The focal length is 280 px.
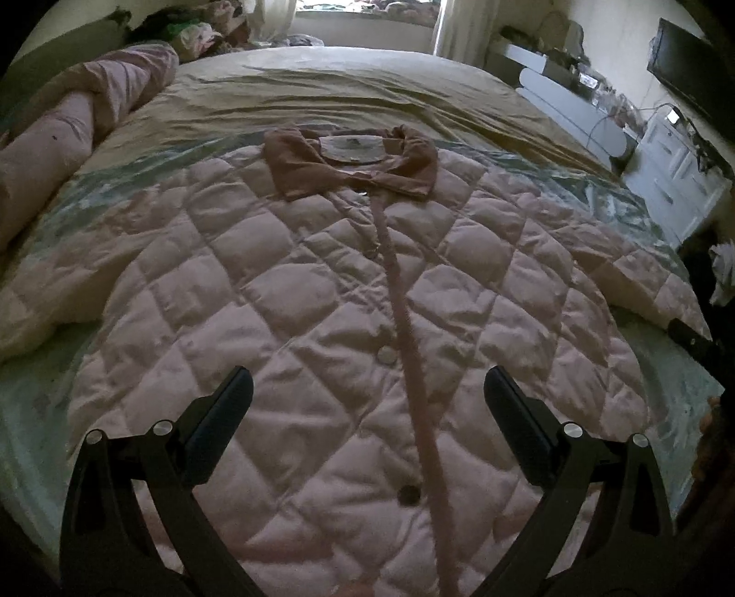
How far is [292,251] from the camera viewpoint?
244 mm

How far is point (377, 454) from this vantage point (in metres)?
0.149

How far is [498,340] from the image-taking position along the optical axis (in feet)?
0.677

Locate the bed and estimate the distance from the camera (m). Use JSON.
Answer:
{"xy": [321, 87], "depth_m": 0.559}

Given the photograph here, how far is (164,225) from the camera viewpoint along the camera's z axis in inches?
9.45

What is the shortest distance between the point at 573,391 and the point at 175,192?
46.0 centimetres

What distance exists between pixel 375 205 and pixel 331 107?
345 mm

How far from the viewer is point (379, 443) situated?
6.05 inches

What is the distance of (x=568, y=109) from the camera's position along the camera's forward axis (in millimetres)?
1136

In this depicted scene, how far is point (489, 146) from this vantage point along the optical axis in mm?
455

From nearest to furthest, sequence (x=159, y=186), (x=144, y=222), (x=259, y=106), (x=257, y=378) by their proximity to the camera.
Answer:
1. (x=257, y=378)
2. (x=144, y=222)
3. (x=159, y=186)
4. (x=259, y=106)

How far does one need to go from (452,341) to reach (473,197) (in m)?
0.201

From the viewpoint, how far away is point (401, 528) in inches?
4.71

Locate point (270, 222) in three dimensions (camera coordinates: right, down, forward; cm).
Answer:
(-9.5, -6.9, 26.1)

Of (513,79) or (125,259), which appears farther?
(513,79)

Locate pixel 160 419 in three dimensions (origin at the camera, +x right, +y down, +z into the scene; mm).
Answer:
(-139, 85, 138)

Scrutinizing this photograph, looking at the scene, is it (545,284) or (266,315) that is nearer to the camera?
(266,315)

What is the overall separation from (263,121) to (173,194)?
26.2cm
